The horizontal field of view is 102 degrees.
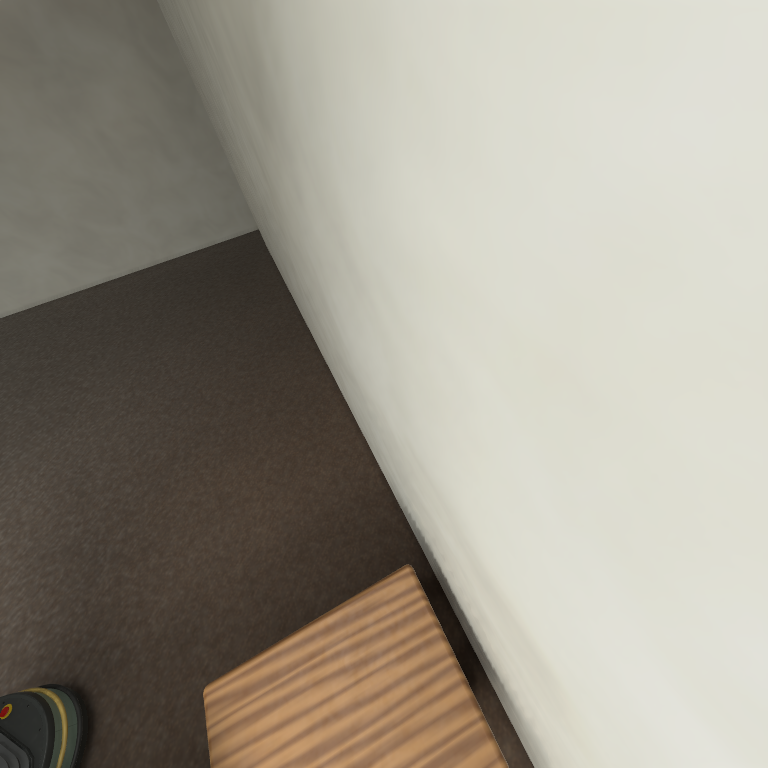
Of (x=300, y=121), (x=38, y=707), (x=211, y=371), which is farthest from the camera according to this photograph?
(x=211, y=371)

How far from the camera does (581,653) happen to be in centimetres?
29.8

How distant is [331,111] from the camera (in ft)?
0.93

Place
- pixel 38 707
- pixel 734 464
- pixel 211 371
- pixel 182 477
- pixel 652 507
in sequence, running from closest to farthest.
1. pixel 734 464
2. pixel 652 507
3. pixel 38 707
4. pixel 182 477
5. pixel 211 371

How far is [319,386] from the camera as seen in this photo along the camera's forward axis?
251.1 centimetres

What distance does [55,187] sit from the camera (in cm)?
299.1

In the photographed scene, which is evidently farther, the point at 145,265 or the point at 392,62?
the point at 145,265

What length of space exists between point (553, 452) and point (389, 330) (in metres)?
0.27

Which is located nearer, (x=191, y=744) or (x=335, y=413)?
(x=191, y=744)

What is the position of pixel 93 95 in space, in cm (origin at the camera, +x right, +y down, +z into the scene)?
(-255.3, -253.5, 270.3)

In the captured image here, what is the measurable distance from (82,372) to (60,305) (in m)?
1.37

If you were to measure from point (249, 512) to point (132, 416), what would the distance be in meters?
1.43

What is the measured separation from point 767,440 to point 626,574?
135 mm

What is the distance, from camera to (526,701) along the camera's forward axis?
72.7 cm

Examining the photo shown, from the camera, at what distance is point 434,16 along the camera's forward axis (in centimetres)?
13.7

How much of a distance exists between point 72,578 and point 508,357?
2865mm

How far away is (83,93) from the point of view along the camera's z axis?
105.19 inches

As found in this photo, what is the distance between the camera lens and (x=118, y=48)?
2589 mm

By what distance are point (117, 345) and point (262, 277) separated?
61.71 inches

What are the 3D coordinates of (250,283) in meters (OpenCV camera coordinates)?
(-1.479, -1.113, 3.408)

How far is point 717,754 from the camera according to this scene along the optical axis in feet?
0.59

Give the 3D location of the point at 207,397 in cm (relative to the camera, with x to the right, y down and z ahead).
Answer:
(-147.1, 11.3, 256.5)

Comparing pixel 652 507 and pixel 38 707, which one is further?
pixel 38 707
